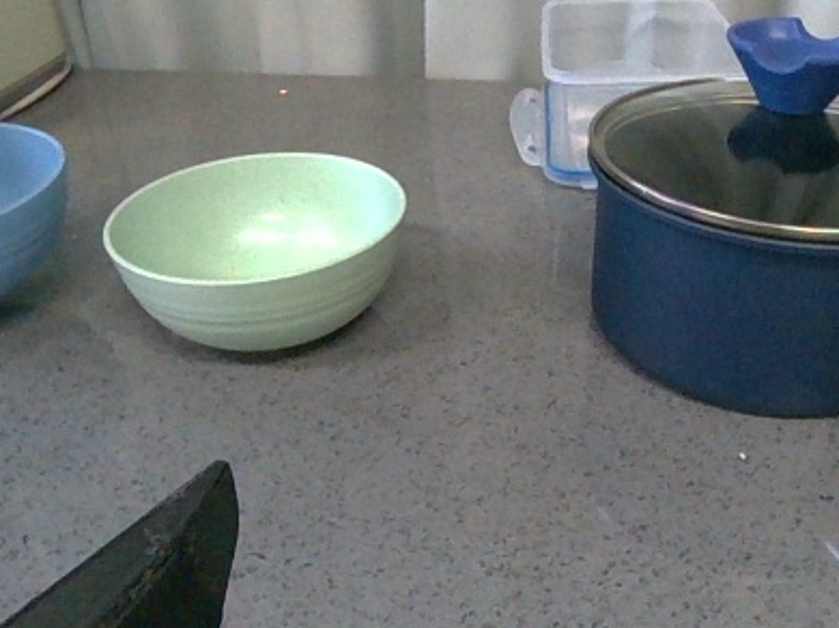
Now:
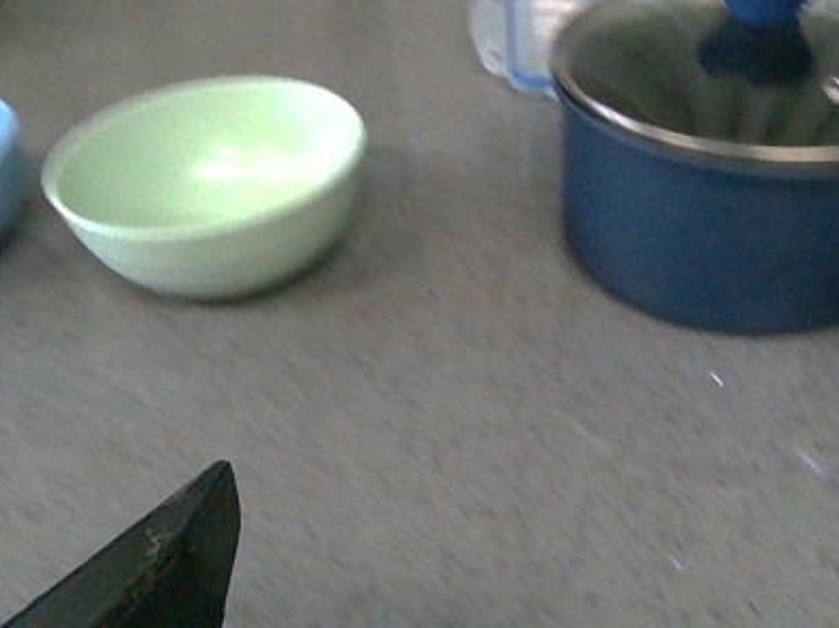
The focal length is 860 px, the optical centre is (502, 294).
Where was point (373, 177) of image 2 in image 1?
[409, 253]
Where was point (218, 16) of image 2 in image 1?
[270, 106]
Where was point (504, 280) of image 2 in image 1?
[533, 353]
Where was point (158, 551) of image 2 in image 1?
on the gripper
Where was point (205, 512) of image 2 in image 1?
on the gripper
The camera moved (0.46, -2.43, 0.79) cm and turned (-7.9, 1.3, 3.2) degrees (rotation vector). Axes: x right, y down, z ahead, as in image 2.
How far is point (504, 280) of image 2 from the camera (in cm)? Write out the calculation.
Same point in image 1: (533, 353)
Lens distortion: small
With the camera's turn undone = (533, 353) rotated by (7.9, -1.3, -3.2) degrees = (513, 233)
Disparity in y = 233 - 280 = -47 px
Pixels from centre = 233 - 294 = -61 px
Depth = (focal length · move down - pixels from centre · move ahead) / disparity = (860 · (-2.43) - (-61) · 0.79) / (-47) = (-2089.8 - (-48.19)) / (-47) = -2041.61 / (-47) = 43.4 cm
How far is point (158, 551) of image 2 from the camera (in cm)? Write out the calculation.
Same point in image 1: it moves with the camera, so can't triangulate
Depth ≈ 8.1 cm
